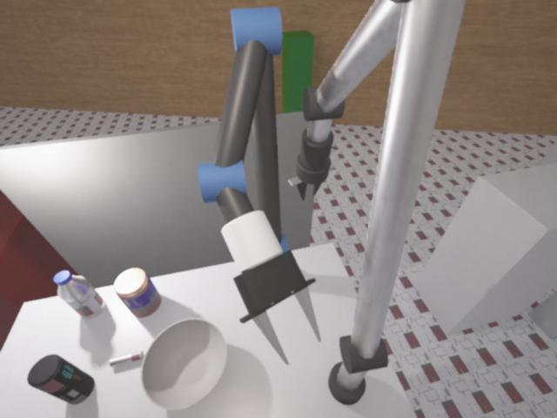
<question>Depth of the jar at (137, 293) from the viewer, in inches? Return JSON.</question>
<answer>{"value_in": 24.7}</answer>
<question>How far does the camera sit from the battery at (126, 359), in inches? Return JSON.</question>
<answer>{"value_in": 23.8}</answer>
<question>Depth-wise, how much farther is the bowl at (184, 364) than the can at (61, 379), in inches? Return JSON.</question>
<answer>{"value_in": 4.4}</answer>
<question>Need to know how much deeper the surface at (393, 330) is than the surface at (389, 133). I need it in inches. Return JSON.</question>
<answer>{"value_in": 47.2}</answer>
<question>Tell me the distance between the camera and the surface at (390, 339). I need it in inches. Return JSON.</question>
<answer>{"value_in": 55.8}</answer>
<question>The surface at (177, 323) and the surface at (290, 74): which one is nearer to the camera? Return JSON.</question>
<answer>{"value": "surface at (177, 323)"}</answer>
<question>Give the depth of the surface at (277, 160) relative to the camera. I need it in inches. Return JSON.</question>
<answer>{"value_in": 20.8}</answer>
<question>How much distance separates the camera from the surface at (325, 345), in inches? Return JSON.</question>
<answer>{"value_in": 25.1}</answer>
